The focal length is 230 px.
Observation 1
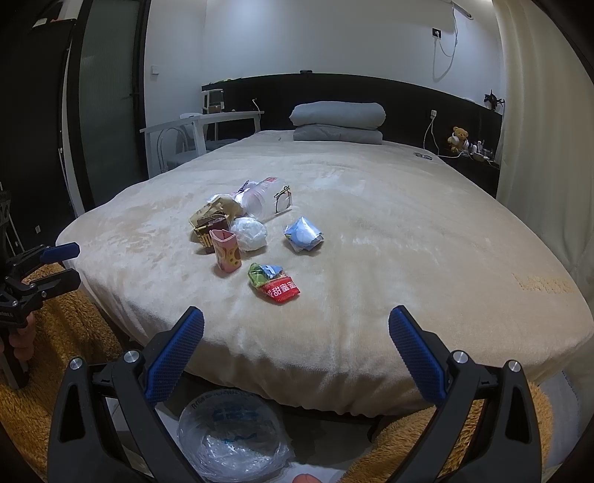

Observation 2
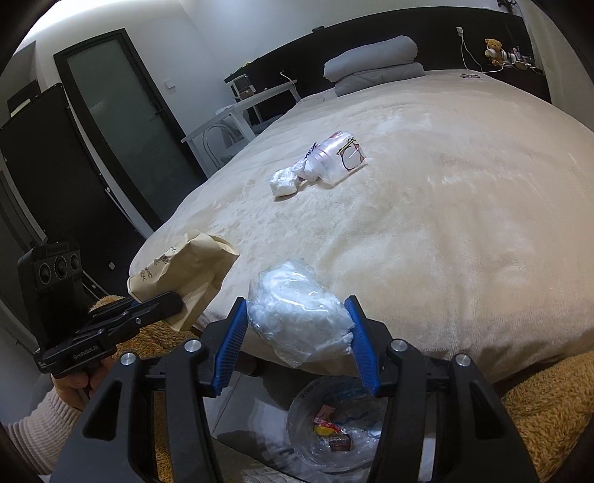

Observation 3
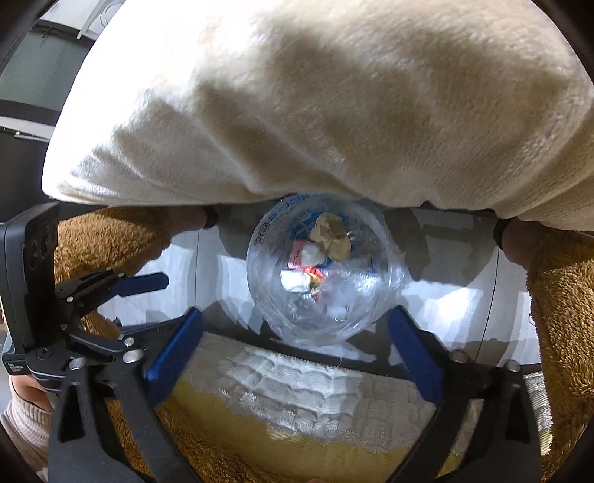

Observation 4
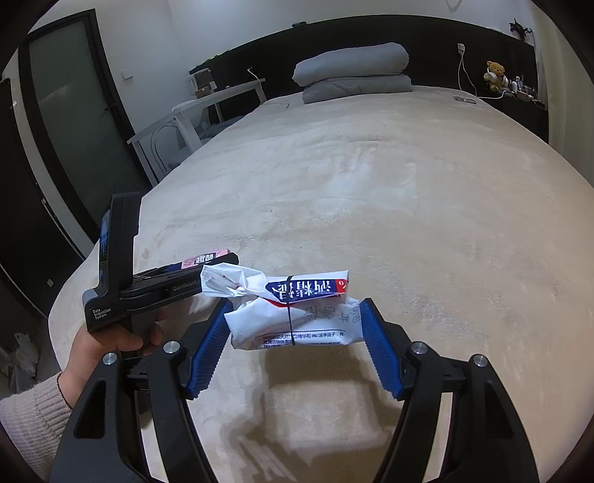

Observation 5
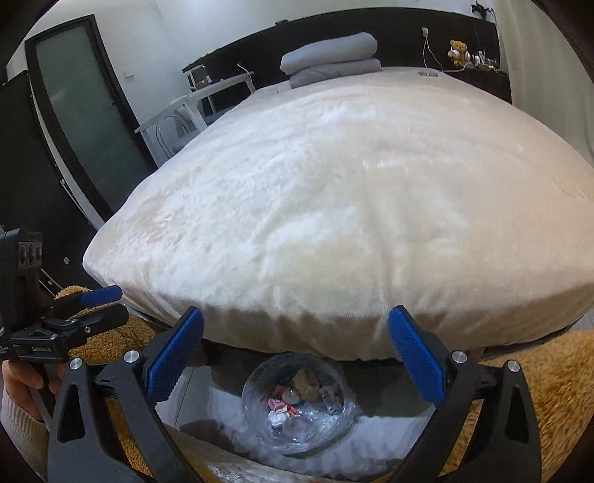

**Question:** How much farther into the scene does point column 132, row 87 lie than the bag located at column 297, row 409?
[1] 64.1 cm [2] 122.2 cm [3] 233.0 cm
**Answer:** 1

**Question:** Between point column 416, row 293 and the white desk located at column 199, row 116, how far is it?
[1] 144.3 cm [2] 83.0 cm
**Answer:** 1

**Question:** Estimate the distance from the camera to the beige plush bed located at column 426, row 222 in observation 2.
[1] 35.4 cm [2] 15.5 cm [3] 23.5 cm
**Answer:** 3

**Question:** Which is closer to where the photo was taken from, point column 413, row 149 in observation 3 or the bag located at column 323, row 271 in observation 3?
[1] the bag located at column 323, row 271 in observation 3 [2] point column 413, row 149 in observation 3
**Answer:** 2

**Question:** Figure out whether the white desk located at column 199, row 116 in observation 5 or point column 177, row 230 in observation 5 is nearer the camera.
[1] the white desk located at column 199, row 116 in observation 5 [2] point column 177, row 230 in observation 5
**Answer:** 2

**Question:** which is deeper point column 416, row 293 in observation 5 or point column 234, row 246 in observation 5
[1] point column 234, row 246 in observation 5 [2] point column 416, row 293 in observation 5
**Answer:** 1

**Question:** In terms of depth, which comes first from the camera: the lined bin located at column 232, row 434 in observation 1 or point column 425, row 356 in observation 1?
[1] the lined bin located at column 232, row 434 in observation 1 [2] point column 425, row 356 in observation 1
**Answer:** 2

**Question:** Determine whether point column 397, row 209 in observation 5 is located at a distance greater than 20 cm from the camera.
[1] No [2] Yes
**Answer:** 2

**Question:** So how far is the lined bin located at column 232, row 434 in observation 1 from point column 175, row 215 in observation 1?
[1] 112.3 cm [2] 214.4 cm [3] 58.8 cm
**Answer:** 3

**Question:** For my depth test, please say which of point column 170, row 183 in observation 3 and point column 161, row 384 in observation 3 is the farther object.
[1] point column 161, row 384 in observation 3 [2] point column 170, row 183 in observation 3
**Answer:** 2

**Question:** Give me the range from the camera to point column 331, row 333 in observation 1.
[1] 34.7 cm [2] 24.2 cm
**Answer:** 2

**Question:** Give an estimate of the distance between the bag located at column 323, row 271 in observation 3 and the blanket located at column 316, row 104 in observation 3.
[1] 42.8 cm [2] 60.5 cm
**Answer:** 1

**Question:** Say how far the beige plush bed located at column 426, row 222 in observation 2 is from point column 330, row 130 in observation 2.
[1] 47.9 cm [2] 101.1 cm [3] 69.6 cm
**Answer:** 1

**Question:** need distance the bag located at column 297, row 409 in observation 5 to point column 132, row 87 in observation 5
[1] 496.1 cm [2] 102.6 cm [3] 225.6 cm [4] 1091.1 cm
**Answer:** 3

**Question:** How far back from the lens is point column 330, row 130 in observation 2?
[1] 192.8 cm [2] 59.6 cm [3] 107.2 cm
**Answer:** 2

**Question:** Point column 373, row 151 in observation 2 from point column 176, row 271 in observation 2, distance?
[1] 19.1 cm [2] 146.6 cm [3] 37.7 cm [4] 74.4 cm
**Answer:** 3

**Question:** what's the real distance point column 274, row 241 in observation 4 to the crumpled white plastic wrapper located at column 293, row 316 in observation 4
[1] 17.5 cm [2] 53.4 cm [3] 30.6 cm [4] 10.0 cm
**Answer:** 1

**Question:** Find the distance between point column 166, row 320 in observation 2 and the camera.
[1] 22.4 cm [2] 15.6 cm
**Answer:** 2

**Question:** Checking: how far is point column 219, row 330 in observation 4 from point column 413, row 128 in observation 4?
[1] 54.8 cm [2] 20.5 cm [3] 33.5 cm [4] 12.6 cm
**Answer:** 1

